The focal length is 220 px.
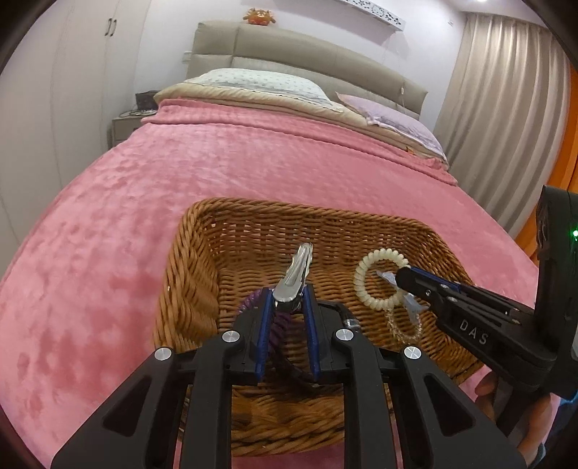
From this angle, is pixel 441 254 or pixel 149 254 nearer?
pixel 149 254

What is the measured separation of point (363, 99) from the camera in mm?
1099

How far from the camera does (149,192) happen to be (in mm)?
275

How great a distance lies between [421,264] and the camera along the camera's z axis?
0.244 metres

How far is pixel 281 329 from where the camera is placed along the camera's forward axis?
13.0 centimetres

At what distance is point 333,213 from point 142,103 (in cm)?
178.4

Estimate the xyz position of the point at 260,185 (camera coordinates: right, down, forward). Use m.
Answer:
(-0.047, -0.089, 0.360)

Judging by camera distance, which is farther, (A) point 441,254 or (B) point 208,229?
(A) point 441,254

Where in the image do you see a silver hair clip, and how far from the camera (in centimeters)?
[296, 273], 13.4 centimeters

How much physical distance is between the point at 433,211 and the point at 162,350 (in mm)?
630

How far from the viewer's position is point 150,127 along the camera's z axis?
53.7 cm

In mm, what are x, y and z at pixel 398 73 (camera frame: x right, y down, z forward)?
(902, -1360, 1284)

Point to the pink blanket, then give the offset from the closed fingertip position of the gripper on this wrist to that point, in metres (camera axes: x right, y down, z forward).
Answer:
[234,166], offset (-0.104, -0.175, 0.273)

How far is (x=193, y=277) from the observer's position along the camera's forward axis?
0.140 metres

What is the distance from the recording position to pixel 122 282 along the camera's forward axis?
16.0cm

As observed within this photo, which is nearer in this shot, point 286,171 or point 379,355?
point 379,355

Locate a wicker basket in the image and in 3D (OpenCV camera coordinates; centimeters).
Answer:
(202, 252), at (-6.9, 1.1, 16.6)

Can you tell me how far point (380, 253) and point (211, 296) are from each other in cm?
14.7

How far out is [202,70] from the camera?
3.417 ft

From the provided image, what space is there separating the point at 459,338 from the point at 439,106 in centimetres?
253.1
